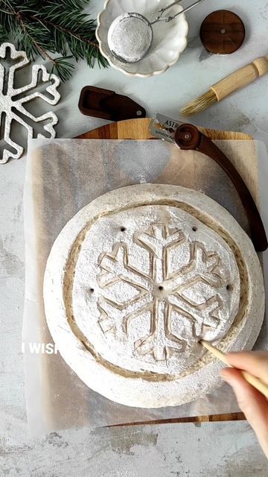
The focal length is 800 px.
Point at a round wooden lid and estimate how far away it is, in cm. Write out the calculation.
Pixel: (222, 32)
Edge pixels: (202, 43), (241, 21)
Size in the image = sqrt((241 - 202)^2 + (43 - 21)^2) = 45 px
Real size ≈ 4.7 cm
Distance = focal length * real size / size in the image = 800 * 4.7 / 45 = 83.6 cm
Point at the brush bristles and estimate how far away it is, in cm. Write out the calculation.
Pixel: (199, 103)
Edge pixels: (182, 114), (215, 95)
Size in the image = sqrt((215 - 182)^2 + (114 - 95)^2) = 38 px
Real size ≈ 4.0 cm
Distance = focal length * real size / size in the image = 800 * 4.0 / 38 = 84.2 cm
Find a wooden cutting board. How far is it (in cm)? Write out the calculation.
Pixel: (144, 133)
Edge pixels: (146, 118), (204, 419)
Size in the image = sqrt((204 - 146)^2 + (419 - 118)^2) = 307 px
Real size ≈ 31.3 cm
Distance = focal length * real size / size in the image = 800 * 31.3 / 307 = 81.6 cm
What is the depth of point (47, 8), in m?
0.807
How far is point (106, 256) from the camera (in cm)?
74.3
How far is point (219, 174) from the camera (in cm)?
82.1
